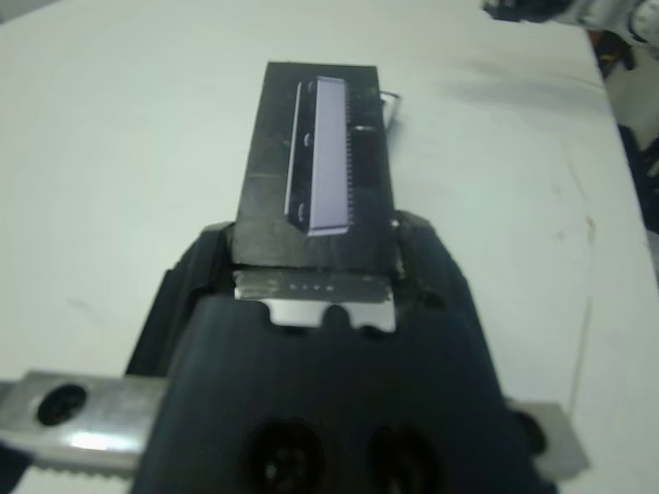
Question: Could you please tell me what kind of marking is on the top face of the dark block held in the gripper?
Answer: A pale, elongated picture with a toothed edge

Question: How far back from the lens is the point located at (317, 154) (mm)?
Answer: Around 118 mm

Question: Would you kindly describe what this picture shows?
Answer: A black robotic gripper holds a dark rectangular block with a pale printed design above a white surface, with part of some other equipment blurred in the upper right.

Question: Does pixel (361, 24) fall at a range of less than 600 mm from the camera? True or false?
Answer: True

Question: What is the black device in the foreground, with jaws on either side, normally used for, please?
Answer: It is a gripper, normally used for grasping and holding objects.

